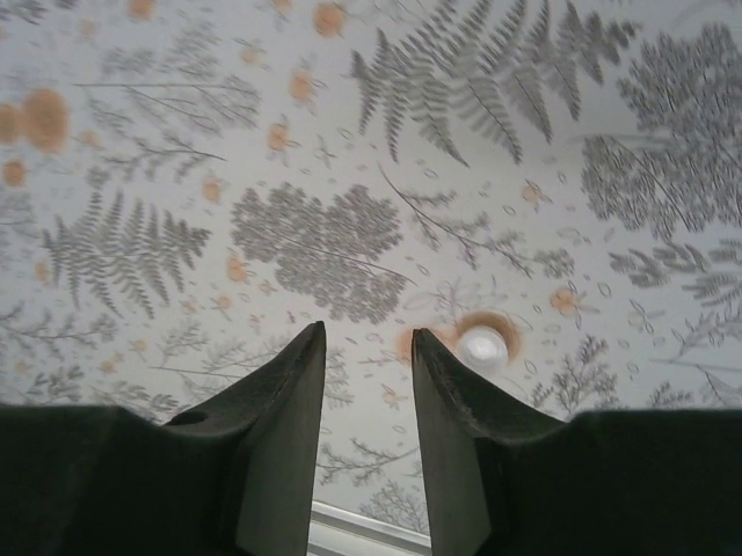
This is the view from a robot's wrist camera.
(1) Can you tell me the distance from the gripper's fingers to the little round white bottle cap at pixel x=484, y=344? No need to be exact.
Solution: roughly 15cm
